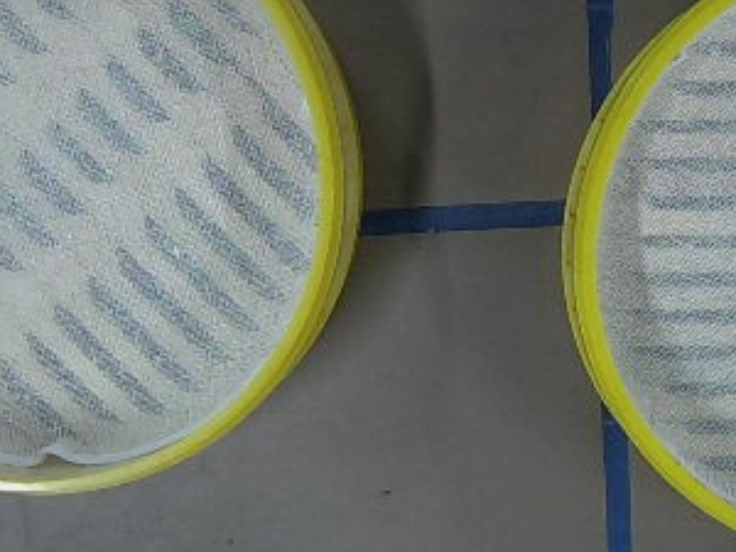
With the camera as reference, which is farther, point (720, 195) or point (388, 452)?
point (388, 452)

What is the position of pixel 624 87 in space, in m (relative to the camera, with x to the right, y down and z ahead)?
(0.089, -0.066, 0.395)

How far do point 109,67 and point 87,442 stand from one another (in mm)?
137

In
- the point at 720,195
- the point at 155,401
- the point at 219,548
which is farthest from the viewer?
the point at 219,548

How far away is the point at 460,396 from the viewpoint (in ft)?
1.485

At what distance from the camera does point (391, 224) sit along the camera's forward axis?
1.467 ft

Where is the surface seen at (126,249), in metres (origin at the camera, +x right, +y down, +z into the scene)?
(-0.088, -0.010, 0.431)

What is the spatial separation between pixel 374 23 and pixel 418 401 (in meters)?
0.147

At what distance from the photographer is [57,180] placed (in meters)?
0.431

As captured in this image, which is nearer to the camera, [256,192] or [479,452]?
[256,192]

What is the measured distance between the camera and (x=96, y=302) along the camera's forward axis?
43.4 cm

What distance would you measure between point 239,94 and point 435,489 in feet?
0.564

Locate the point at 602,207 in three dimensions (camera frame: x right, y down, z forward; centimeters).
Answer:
(8.4, -2.5, 40.6)

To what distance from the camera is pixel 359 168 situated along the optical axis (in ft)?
1.425

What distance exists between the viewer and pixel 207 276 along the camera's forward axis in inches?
16.87

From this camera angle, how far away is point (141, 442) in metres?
0.427

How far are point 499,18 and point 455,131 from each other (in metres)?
0.045

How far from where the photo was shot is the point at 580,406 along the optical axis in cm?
44.9

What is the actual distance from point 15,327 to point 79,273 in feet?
0.104

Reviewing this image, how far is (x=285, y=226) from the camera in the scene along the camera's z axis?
0.422m

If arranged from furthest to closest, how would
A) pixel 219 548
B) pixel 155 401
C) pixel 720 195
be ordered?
pixel 219 548 → pixel 155 401 → pixel 720 195

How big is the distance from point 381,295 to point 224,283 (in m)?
0.062

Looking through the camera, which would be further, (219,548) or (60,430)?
(219,548)
